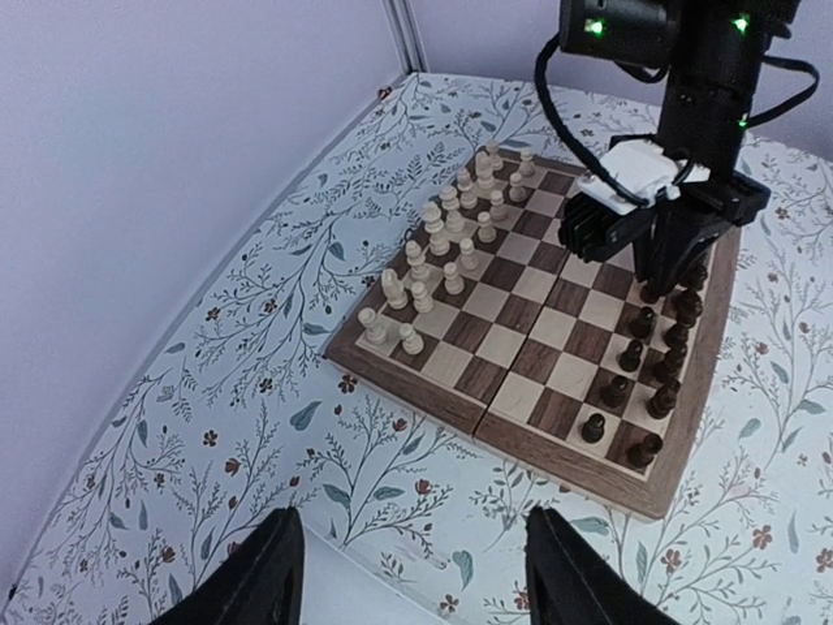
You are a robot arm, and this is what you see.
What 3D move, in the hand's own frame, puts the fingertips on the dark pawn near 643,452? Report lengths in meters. 0.143 right, 0.099 down, 0.117 forward
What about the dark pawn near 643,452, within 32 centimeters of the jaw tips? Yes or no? yes
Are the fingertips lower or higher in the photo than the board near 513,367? lower
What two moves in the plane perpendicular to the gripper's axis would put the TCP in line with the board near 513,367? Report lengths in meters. 0.071 right, 0.087 down
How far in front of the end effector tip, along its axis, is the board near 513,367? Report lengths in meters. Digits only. 0.201
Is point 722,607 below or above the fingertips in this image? below
